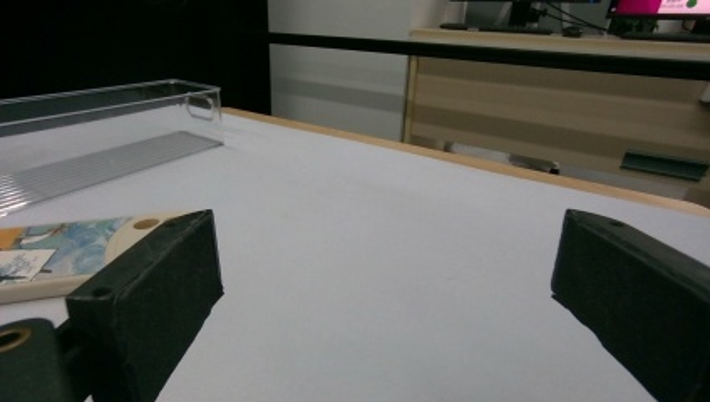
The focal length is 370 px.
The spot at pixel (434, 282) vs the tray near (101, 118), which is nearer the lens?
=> spot at pixel (434, 282)
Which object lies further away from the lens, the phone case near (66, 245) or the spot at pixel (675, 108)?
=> spot at pixel (675, 108)
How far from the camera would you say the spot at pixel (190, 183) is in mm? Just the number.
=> 377
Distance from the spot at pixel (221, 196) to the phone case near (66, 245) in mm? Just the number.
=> 130
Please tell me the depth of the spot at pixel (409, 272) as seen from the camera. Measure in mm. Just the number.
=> 256
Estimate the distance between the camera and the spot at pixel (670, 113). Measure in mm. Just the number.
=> 1130
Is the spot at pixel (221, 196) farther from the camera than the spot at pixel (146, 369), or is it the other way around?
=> spot at pixel (221, 196)
